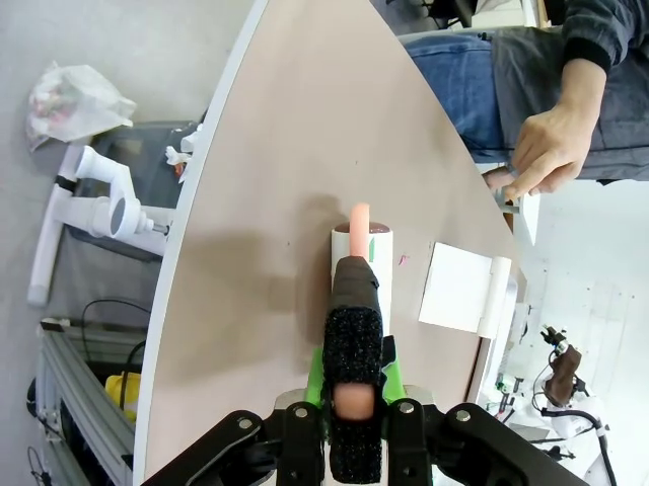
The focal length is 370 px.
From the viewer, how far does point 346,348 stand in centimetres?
11.3

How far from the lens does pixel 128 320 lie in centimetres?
93.7

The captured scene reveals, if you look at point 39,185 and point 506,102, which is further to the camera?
point 39,185

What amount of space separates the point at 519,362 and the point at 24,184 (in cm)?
381.3

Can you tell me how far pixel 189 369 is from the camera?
191 millimetres

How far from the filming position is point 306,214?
253 millimetres

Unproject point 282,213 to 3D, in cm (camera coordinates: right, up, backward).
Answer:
(-2.7, 2.3, -23.5)

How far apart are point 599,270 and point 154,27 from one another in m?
3.96

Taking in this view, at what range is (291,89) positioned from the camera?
0.735 ft

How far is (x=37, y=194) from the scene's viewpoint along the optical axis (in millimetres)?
695

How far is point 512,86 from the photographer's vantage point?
1.863 feet

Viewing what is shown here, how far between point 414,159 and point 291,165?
0.19 metres

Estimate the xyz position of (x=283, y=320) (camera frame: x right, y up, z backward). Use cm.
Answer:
(-2.8, -4.9, -24.9)

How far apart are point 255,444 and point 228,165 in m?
0.15

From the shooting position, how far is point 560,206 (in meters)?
3.30

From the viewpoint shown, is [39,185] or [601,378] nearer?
[39,185]

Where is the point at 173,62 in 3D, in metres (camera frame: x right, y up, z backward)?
(-0.446, 0.553, -0.935)

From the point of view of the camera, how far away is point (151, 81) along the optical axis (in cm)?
89.6

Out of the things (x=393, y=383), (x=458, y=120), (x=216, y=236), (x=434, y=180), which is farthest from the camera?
(x=458, y=120)

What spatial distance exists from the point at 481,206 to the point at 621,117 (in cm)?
32.2

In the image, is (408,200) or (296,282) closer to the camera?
(296,282)

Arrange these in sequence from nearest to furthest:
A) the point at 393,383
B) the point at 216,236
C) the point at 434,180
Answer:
the point at 393,383 < the point at 216,236 < the point at 434,180

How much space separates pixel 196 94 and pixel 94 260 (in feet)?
1.89
